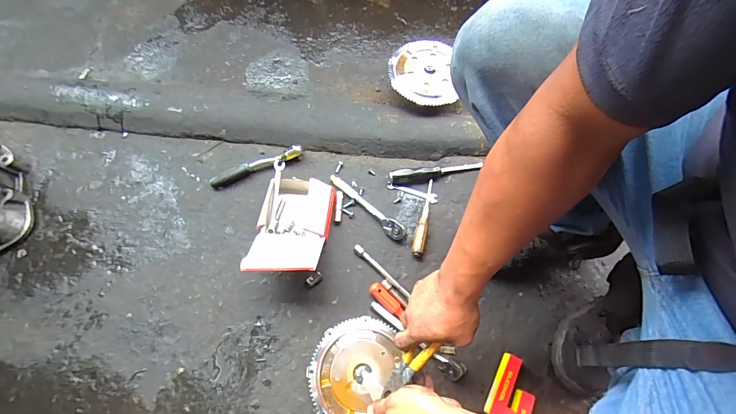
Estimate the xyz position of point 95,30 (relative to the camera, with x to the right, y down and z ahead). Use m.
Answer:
(-0.702, -0.456, 0.860)

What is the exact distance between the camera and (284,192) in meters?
0.713

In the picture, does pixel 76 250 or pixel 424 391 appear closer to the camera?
pixel 424 391

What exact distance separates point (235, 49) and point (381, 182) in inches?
20.22

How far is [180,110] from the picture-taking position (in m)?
0.745

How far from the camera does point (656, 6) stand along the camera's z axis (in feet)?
0.601

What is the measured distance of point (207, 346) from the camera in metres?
0.613

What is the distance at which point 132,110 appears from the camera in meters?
0.747

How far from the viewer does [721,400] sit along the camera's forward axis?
0.906ft

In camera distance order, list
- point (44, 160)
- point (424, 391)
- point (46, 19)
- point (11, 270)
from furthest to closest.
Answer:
point (46, 19) > point (44, 160) > point (11, 270) > point (424, 391)

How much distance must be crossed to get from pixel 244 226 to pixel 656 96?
659mm

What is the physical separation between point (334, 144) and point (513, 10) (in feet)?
1.576

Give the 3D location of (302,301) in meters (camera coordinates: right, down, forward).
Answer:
(-0.125, 0.180, 0.639)

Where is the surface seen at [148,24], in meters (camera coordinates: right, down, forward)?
(-0.573, -0.477, 0.872)

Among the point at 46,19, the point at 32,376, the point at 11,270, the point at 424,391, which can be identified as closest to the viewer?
the point at 424,391

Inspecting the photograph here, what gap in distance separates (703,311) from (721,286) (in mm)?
26

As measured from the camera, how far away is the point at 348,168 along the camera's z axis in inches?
28.84

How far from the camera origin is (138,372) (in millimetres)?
595

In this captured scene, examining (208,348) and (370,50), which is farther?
(370,50)

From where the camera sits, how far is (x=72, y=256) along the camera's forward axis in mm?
666

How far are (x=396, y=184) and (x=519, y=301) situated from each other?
33.9cm

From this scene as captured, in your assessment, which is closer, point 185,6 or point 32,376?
point 32,376

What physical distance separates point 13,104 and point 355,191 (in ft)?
2.628
